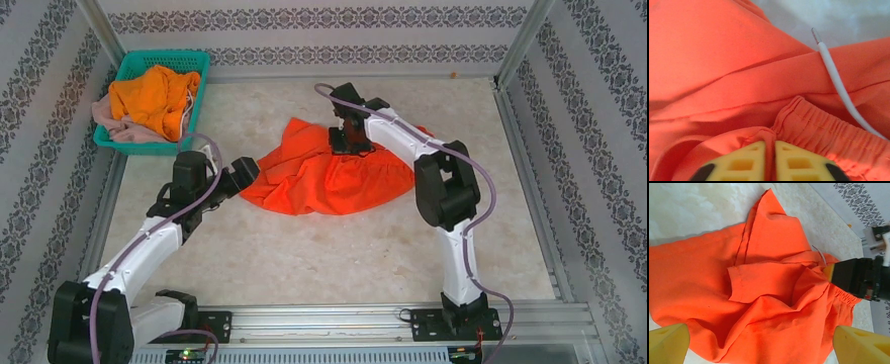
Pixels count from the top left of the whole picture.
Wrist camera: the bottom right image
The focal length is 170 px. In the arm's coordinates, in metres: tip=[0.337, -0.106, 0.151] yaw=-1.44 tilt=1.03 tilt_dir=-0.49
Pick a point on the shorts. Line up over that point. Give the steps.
Shorts: pixel (767, 296)
Going straight down, the gripper lands at: (681, 329)
Gap right in the image ≈ 0.100 m
Gap up in the image ≈ 0.044 m
Image right, in the arm's axes = (cos(yaw), sin(yaw)) = (cos(-1.44), sin(-1.44)) = (0.130, -0.991)
Image up, in the arm's axes = (-sin(yaw), cos(yaw)) = (0.991, 0.130)
Move = gap right * image right + gap up * image up = 0.100 * (0.130, -0.991) + 0.044 * (0.991, 0.130) = (0.057, -0.093) m
New position = tip + move = (0.337, -0.106) + (0.057, -0.093) = (0.394, -0.199) m
Length of the move = sqrt(0.057^2 + (-0.093)^2) = 0.109 m
Lined up before the move (within 0.02 m)? 0.109 >= 0.02, so no
